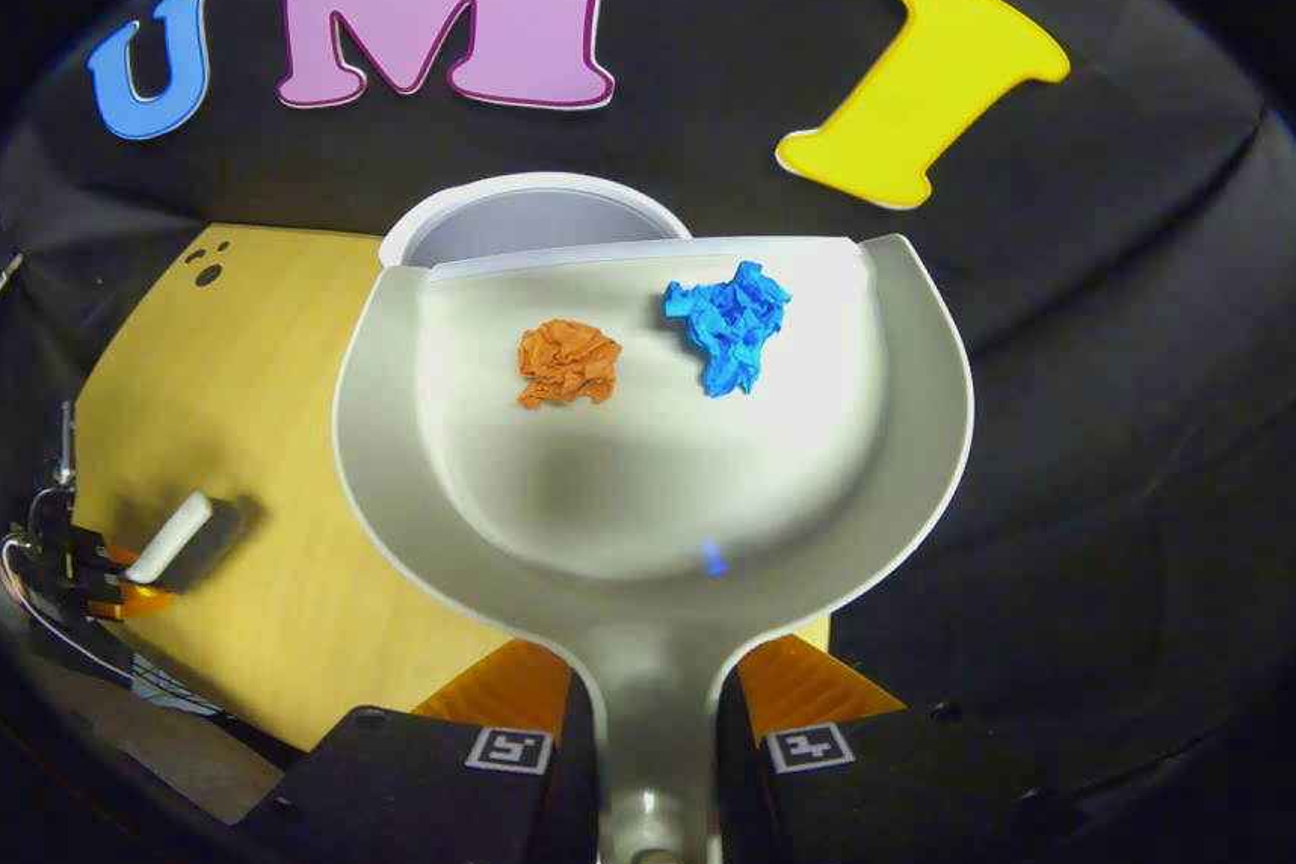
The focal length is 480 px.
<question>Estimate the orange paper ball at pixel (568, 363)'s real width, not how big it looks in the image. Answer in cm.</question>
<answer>4</answer>
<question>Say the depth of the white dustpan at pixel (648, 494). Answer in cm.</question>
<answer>16</answer>
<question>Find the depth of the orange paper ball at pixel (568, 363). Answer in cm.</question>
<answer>17</answer>
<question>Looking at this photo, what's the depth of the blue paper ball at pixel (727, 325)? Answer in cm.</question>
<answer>17</answer>
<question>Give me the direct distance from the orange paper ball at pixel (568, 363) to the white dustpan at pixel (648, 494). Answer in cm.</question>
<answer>6</answer>
